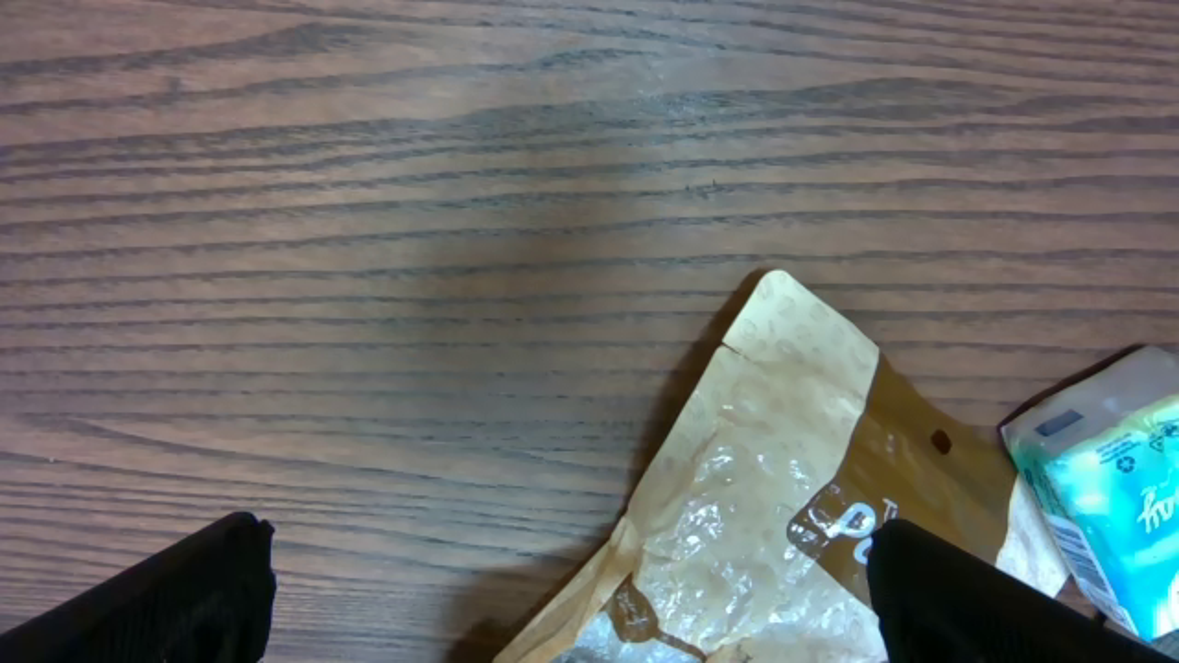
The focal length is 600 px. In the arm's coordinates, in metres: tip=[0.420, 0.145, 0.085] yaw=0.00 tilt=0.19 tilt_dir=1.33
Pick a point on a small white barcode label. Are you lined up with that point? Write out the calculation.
Small white barcode label: at (1071, 536)
Spot straight below the gripper: (571, 371)
Offset right in the image ≈ 0.151 m
Offset up in the image ≈ -0.046 m
Image right, in the arm's axes = (cos(yaw), sin(yaw)) = (cos(0.00), sin(0.00)) = (1.000, 0.000)
Image up, in the arm's axes = (-sin(yaw), cos(yaw)) = (0.000, 1.000)
Move = offset right * image right + offset up * image up = 0.151 * (1.000, 0.000) + (-0.046) * (0.000, 1.000) = (0.151, -0.046) m
Target = tip + move = (0.420, 0.145) + (0.151, -0.046) = (0.571, 0.099) m
Distance to move = sqrt(0.151^2 + (-0.046)^2) = 0.158 m
Lined up (within 0.02 m)? 0.158 >= 0.02, so no
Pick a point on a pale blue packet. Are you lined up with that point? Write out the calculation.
Pale blue packet: at (1091, 442)
Spot straight below the gripper: (571, 371)
Offset right in the image ≈ 0.144 m
Offset up in the image ≈ -0.012 m
Image right, in the arm's axes = (cos(yaw), sin(yaw)) = (cos(0.00), sin(0.00)) = (1.000, 0.000)
Image up, in the arm's axes = (-sin(yaw), cos(yaw)) = (0.000, 1.000)
Move = offset right * image right + offset up * image up = 0.144 * (1.000, 0.000) + (-0.012) * (0.000, 1.000) = (0.144, -0.012) m
Target = tip + move = (0.420, 0.145) + (0.144, -0.012) = (0.564, 0.133) m
Distance to move = sqrt(0.144^2 + (-0.012)^2) = 0.144 m
Lined up (within 0.02 m)? 0.144 >= 0.02, so no
